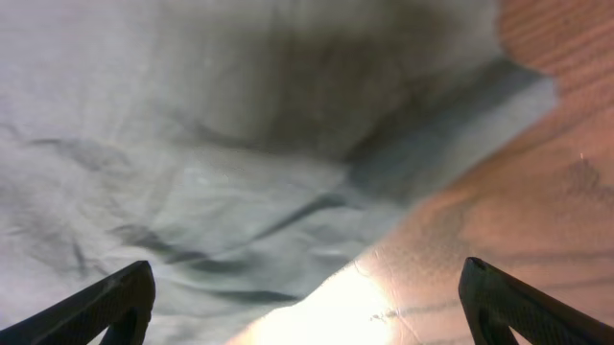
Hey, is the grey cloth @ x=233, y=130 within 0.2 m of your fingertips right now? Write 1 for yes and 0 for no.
1
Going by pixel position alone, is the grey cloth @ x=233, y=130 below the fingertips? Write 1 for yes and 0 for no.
0
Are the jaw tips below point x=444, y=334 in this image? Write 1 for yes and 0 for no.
0
